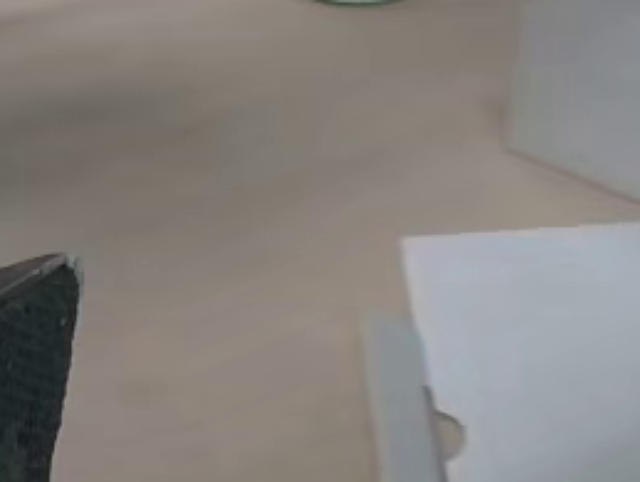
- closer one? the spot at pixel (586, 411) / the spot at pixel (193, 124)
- The spot at pixel (586, 411)
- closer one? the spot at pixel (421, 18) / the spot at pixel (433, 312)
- The spot at pixel (433, 312)
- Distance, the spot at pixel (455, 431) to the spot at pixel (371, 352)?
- Roughly 1.3 inches
